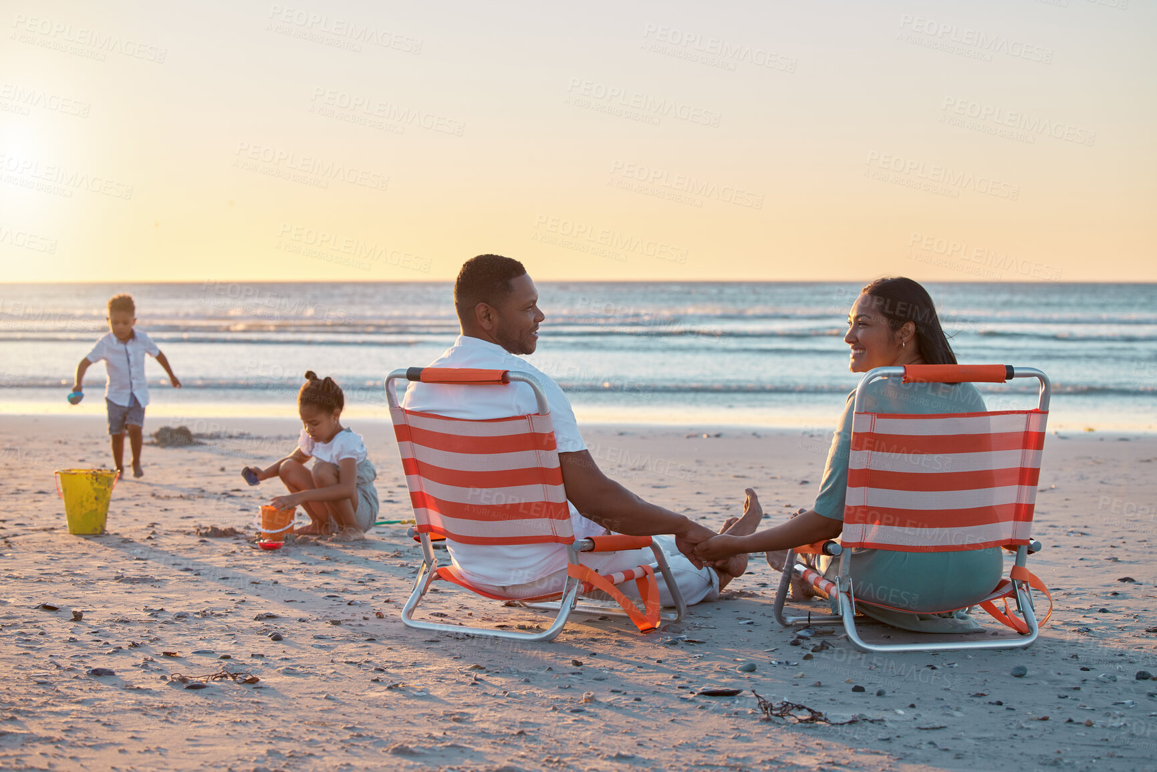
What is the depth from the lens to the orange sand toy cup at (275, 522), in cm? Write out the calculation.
Edges: (259, 520), (294, 520)
Actual span across the line of sight: about 20.1 cm
Span in the image = 294 - 259 = 35 px
Focal length: about 960 px
Distance = focal length * actual span / span in the image = 960 * 20.1 / 35 = 551.3 cm
